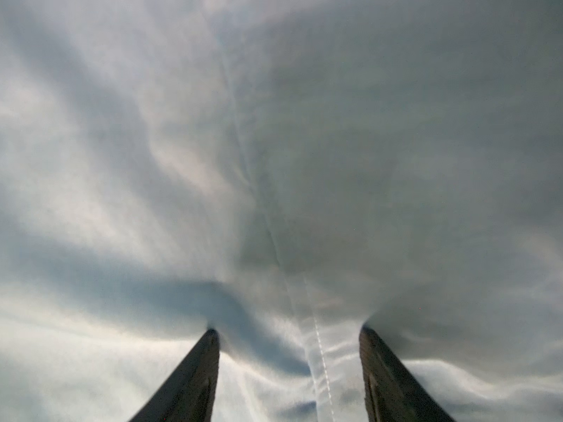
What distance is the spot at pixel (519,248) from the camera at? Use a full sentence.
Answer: The photo places the spot at pixel (519,248) at a depth of 83 mm.
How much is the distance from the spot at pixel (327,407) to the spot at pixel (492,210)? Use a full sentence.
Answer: The actual distance between the spot at pixel (327,407) and the spot at pixel (492,210) is close to 105 mm.
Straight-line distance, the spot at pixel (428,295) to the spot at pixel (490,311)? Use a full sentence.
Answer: The spot at pixel (428,295) and the spot at pixel (490,311) are 25 mm apart.
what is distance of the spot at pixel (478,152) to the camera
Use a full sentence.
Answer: The range from the camera to the spot at pixel (478,152) is 76 mm.
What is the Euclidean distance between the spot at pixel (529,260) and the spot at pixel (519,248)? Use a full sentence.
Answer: The Euclidean distance from the spot at pixel (529,260) to the spot at pixel (519,248) measures 6 mm.
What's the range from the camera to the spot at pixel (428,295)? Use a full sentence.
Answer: The depth of the spot at pixel (428,295) is 91 mm.
